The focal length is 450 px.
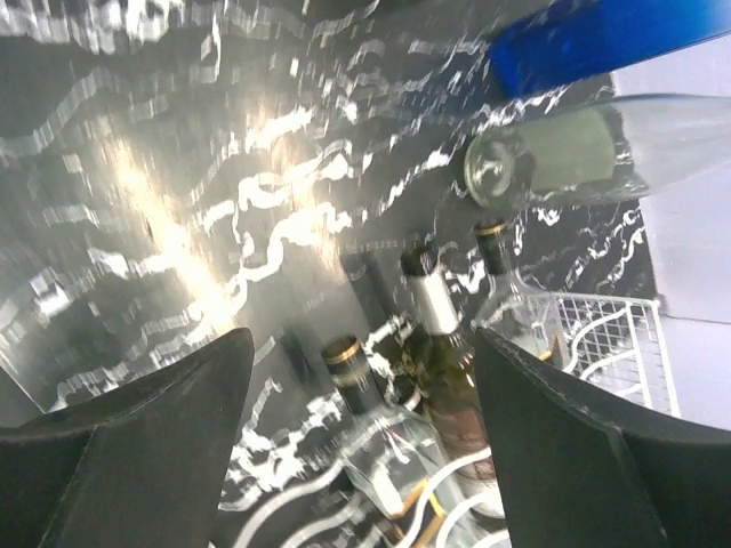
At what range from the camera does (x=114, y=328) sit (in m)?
0.28

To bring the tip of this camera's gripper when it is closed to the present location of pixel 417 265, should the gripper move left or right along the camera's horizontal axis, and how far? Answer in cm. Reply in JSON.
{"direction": "right", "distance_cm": 4.0}

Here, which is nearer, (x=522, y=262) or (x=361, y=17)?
(x=361, y=17)

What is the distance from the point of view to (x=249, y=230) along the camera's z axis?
323 millimetres

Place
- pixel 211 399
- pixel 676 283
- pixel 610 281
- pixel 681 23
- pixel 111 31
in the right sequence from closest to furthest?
pixel 211 399 → pixel 111 31 → pixel 681 23 → pixel 610 281 → pixel 676 283

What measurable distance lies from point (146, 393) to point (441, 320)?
288mm

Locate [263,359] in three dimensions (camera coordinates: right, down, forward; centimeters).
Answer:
(-7.7, 6.0, 33.6)

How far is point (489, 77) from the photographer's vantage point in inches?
17.86

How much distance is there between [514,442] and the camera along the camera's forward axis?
0.356ft

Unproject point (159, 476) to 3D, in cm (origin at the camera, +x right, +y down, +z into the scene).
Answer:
(-3.9, 3.7, 8.3)

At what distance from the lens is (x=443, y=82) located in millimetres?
419

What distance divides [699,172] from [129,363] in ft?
1.32

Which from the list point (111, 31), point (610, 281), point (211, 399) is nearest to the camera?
point (211, 399)

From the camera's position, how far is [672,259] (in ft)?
2.21

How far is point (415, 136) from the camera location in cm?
40.4

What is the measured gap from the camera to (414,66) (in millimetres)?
398

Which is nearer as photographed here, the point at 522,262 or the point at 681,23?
the point at 681,23

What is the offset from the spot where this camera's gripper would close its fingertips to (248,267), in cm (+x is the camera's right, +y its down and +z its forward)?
(-8.4, -2.8, 17.6)

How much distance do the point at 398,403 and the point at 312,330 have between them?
11.7cm

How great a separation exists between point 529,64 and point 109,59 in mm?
358

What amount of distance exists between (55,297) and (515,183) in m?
0.36

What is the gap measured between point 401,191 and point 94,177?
0.776 ft

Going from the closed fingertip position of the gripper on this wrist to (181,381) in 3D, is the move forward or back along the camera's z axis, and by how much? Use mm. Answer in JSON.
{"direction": "back", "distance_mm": 54}

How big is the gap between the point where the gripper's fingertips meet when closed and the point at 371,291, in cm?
24.0

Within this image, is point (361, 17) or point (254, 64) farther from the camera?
point (361, 17)

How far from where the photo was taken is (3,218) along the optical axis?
0.24 metres

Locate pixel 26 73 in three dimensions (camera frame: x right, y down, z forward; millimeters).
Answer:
(-188, -113, 245)
